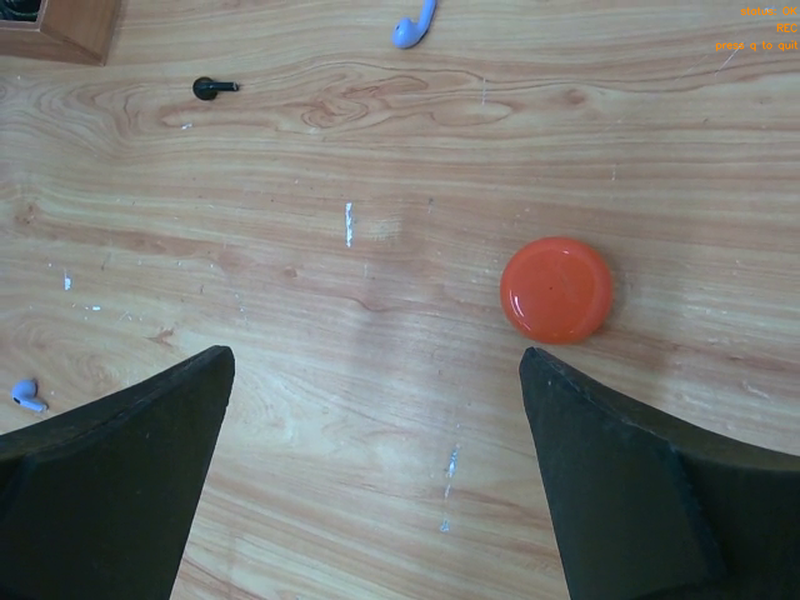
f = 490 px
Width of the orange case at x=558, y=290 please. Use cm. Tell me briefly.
Best guess: 4.8 cm.
